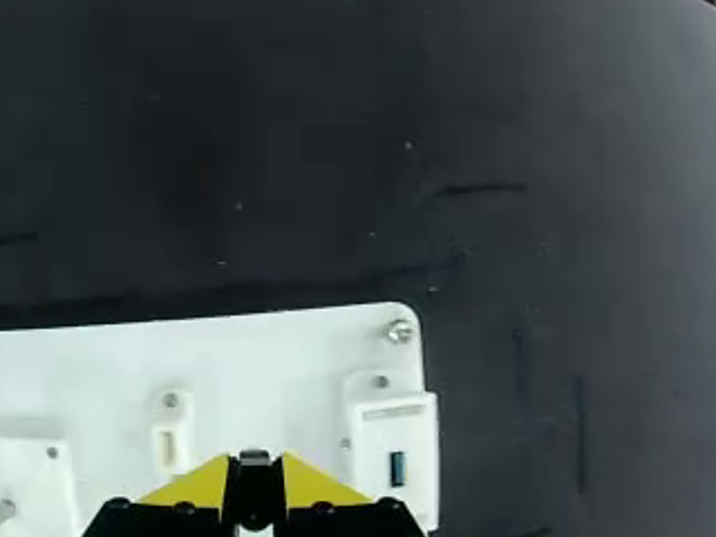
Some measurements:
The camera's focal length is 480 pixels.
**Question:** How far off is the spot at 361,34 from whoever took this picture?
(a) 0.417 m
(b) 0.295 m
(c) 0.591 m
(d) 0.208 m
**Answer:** d

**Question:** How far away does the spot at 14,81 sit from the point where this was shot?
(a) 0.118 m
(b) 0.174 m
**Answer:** b

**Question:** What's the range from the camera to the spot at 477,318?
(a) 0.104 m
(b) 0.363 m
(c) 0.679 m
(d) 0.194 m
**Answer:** d

